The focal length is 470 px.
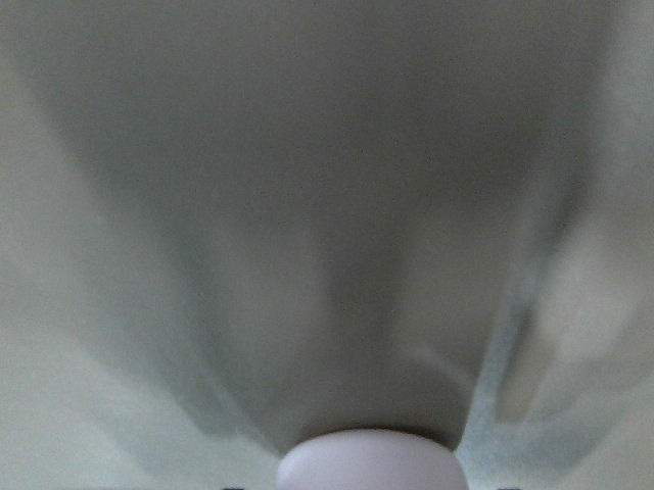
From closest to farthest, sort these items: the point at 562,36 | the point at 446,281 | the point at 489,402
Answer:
the point at 562,36
the point at 446,281
the point at 489,402

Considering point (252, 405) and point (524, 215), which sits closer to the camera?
point (524, 215)

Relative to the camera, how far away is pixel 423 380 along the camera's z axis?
4.66 inches

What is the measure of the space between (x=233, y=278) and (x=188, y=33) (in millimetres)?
43

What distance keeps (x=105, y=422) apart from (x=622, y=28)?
154 mm

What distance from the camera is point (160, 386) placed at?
0.123 metres

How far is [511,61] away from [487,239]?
0.029 m

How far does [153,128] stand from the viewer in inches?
2.94

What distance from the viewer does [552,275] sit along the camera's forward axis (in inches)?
3.45

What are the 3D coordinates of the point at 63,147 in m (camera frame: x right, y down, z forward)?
(-0.043, -0.016, 0.077)

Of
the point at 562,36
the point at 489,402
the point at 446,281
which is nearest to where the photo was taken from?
the point at 562,36

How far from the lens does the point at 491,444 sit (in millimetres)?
143

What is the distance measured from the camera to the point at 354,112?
0.224 ft

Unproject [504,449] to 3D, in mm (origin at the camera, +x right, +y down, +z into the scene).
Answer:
(54, 64, 145)

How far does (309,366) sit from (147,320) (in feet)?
0.126

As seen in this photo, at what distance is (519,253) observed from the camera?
0.084 metres

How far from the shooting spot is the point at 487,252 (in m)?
0.084

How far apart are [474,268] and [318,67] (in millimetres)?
46

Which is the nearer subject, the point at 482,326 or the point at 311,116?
the point at 311,116

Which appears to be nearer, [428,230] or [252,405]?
[428,230]

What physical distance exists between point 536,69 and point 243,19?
0.042 metres

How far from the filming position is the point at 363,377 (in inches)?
4.66

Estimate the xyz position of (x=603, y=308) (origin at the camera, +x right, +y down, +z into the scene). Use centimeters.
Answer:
(5.5, 1.3, 9.4)
